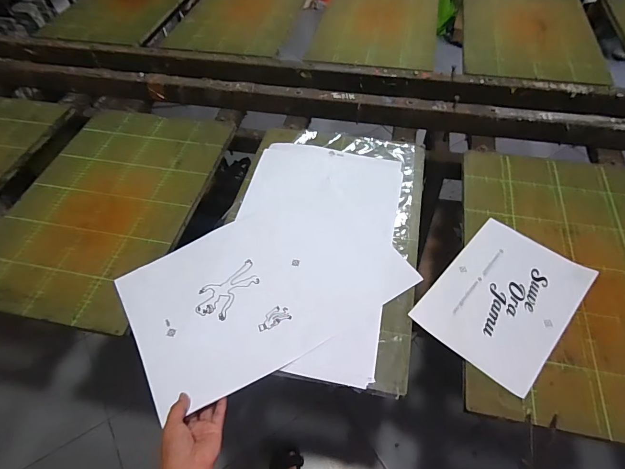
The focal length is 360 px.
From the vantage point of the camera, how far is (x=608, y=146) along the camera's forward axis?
34.18 inches

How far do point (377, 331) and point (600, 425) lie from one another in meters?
0.34

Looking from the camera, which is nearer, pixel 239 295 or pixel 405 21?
pixel 239 295

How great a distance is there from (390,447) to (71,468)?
116.9 cm

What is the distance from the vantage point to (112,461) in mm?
1310

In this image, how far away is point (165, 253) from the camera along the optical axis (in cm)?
72.0

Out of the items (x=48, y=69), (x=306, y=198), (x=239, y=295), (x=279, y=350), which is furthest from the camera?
(x=48, y=69)

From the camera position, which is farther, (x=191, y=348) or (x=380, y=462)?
(x=380, y=462)

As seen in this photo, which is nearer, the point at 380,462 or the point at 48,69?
the point at 48,69

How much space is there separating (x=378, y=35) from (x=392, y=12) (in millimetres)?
149

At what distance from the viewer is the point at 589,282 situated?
62.9 cm

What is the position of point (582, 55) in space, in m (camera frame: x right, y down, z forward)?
(0.818, -0.537, 1.117)

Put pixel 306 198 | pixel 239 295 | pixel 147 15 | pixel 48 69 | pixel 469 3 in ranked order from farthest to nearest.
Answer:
pixel 147 15, pixel 469 3, pixel 48 69, pixel 306 198, pixel 239 295

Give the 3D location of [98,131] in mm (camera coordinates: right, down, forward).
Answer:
(-543, -258, 949)

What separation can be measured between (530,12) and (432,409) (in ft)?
4.61

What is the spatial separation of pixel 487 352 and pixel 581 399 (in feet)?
0.46

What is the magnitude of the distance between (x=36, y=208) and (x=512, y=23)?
144.1cm

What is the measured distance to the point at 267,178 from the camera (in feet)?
2.68

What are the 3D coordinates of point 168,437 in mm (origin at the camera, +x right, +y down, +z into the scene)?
(-184, 261, 451)

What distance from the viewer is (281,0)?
1380 millimetres

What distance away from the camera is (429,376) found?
1.30 meters

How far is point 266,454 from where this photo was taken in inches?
49.41

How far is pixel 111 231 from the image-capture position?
757 millimetres
